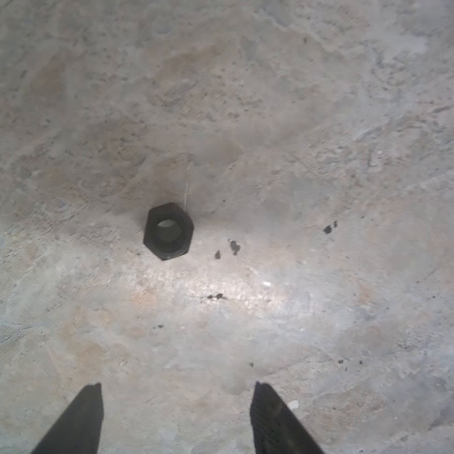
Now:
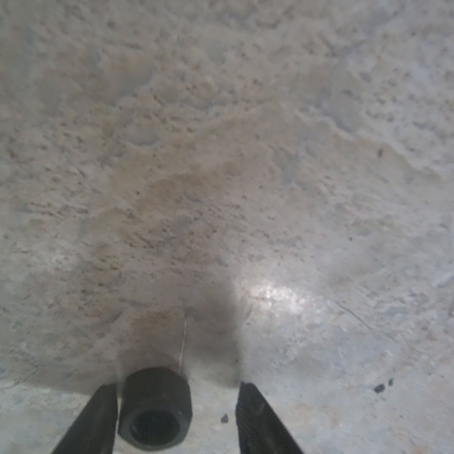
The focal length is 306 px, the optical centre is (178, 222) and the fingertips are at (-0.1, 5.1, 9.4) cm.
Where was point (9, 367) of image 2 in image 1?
[68, 202]
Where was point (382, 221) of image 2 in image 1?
[312, 89]
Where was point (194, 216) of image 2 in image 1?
[193, 83]
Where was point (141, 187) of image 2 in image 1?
[160, 62]
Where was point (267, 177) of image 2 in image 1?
[237, 56]
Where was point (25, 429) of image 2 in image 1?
[74, 260]
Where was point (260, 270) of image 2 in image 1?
[236, 125]
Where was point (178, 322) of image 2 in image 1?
[183, 166]
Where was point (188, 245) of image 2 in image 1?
[189, 105]
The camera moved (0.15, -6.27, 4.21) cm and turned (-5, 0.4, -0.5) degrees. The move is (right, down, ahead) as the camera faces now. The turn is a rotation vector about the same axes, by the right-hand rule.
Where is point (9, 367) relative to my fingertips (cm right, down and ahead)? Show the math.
Match in image 1: (68, 202)
Lens distortion: small
Corrected for the turn = (68, 202) rotated by (5, -0.4, 0.5) degrees = (65, 174)
Shift in y = 174 − 367 = -193 px
Pixels from centre = 174 − 222 = -48 px
Depth = (focal length × move down − pixels from centre × move ahead) / shift = (306 × (-6.27) − (-48) × 4.21) / (-193) = (-1918.62 − (-202.08)) / (-193) = -1716.54 / (-193) = 8.9 cm
Right of the camera ≈ -4.9 cm
Down from the camera ≈ 3.9 cm
From the fingertips = (right, down, depth) − fingertips = (-4.9, 3.9, 8.9) − (-0.1, 5.1, 9.4) = (-4.8, -1.2, -0.5) cm
Would closing now pinch that exact spot? maybe
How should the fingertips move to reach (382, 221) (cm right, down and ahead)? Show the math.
Match in image 1: (312, 89)
Lens distortion: small
Corrected for the turn = (312, 89) rotated by (5, -0.4, 0.5) degrees = (317, 58)
Shift in y = 58 − 221 = -163 px
Pixels from centre = 58 − 222 = -164 px
Depth = (focal length × move down − pixels from centre × move ahead) / shift = (306 × (-6.27) − (-164) × 4.21) / (-163) = (-1918.62 − (-690.44)) / (-163) = -1228.18 / (-163) = 7.5 cm
Right of the camera = (x − centre x) × depth / focal length = (382 − 178) × 7.5 / 306 = 5.0 cm
Down from the camera = (y − centre y) × depth / focal length = (221 − 222) × 7.5 / 306 = 0.0 cm
From the fingertips = (right, down, depth) − fingertips = (5.0, 0.0, 7.5) − (-0.1, 5.1, 9.4) = (5.1, -5.1, -1.9) cm
Would closing now pinch that exact spot? no
